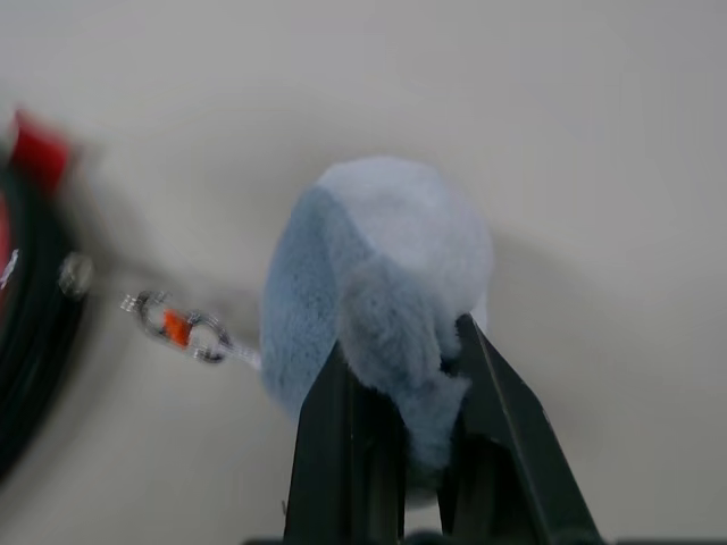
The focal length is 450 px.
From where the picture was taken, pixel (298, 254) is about 9.9 centimeters away.
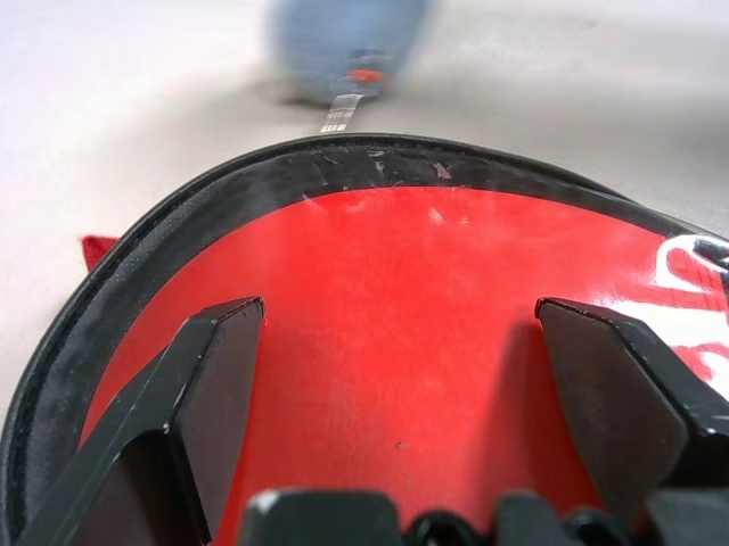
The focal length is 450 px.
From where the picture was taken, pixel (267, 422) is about 10.0 centimeters away.
